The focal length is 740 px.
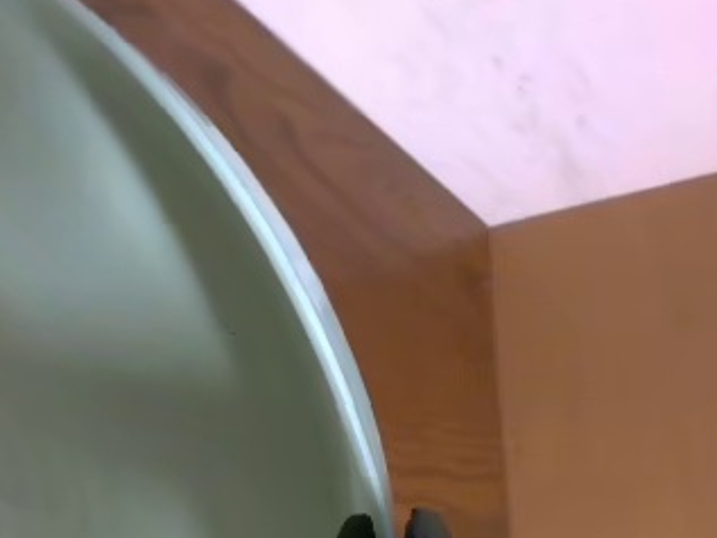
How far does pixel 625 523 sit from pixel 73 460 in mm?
672

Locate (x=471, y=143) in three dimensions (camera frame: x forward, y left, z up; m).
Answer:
(0.699, -0.108, 0.118)

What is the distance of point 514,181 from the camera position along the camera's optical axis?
2.537 feet

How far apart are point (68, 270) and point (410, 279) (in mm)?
544

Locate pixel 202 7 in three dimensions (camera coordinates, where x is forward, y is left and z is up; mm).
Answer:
(490, 102, 171)

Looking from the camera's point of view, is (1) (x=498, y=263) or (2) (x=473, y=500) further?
(1) (x=498, y=263)

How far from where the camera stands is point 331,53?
1.875ft

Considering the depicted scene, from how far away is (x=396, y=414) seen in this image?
59.2cm

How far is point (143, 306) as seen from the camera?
0.417 ft

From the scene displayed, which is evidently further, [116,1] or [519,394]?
[519,394]

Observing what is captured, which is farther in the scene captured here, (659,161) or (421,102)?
(659,161)

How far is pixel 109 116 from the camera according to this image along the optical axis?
11.9 cm

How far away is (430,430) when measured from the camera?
2.085 feet

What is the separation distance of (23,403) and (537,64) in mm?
537

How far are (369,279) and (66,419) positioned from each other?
468 mm

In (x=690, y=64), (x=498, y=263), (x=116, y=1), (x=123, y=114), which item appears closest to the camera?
(x=123, y=114)

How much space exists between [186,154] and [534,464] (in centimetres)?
70.8

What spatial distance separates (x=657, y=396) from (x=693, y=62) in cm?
32.2

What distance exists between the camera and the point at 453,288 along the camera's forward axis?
29.20 inches

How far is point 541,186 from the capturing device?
30.79 inches

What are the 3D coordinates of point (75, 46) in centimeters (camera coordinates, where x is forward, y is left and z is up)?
(11.7, 4.4, 3.5)

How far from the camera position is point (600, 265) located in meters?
0.80

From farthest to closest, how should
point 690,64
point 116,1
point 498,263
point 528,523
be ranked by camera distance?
point 498,263 > point 528,523 > point 690,64 > point 116,1
